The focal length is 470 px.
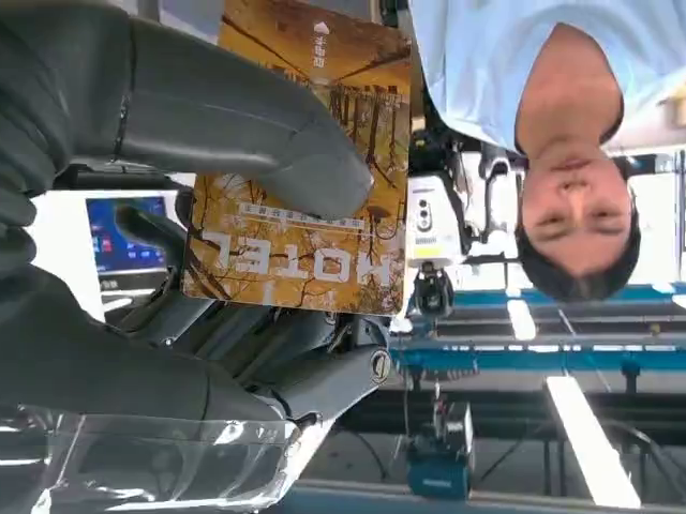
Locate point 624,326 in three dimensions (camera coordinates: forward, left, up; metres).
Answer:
(4.088, -2.533, -0.622)

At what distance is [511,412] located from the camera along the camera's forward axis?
3067 millimetres

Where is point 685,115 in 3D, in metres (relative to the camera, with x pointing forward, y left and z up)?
(2.343, -1.772, 0.736)

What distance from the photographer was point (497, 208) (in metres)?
1.848

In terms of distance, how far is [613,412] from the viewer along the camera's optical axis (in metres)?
2.977

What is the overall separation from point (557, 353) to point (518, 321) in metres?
0.862

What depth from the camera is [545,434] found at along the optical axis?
2983 mm

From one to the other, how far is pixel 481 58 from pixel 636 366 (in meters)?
3.396

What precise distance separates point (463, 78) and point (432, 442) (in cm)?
168.0

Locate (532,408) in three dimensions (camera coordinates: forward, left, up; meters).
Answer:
(3.040, -1.260, -1.010)

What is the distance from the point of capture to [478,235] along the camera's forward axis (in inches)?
75.11

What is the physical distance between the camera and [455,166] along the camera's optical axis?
1.926m

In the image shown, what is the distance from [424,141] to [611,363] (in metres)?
2.514

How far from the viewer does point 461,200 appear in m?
1.896

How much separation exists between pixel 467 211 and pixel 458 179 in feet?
0.462

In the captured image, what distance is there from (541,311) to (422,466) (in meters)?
3.206

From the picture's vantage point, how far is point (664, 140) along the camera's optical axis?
2.425 meters

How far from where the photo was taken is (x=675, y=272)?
4174 millimetres
